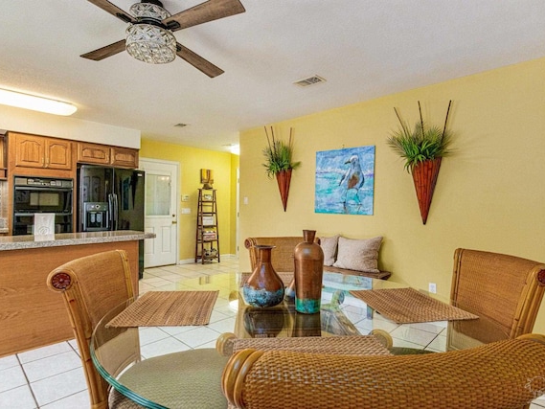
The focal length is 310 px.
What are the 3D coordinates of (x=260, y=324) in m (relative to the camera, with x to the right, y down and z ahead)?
(-0.05, 0.49, 1.29)

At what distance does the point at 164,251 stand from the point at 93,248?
3440mm

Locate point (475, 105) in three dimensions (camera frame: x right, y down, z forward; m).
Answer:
(1.90, -0.93, 2.96)

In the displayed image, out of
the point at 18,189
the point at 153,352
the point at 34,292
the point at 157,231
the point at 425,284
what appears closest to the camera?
the point at 153,352

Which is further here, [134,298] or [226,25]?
[226,25]

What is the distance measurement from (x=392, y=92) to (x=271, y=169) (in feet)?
6.34

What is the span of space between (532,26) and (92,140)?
203 inches

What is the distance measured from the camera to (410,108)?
340cm

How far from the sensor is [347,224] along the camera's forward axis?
12.8 feet

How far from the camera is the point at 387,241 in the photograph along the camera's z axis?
3.54m

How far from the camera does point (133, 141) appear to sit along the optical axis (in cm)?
518

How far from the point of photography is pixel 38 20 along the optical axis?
7.05 ft

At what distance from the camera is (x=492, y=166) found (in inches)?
113

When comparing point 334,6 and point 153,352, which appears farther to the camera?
point 334,6

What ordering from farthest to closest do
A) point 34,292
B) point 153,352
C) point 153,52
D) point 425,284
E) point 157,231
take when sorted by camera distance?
point 157,231 → point 425,284 → point 34,292 → point 153,52 → point 153,352

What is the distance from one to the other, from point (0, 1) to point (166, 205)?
4481mm

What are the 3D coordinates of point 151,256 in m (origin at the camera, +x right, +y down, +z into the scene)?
(-2.28, 0.98, 5.95)

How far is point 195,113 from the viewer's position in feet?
14.0

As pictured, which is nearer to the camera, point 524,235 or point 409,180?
point 524,235

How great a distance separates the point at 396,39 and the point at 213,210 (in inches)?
200

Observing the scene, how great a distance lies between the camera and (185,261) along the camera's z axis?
6.47 m

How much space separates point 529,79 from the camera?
2.69 metres

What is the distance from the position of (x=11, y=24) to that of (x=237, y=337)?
8.65 ft
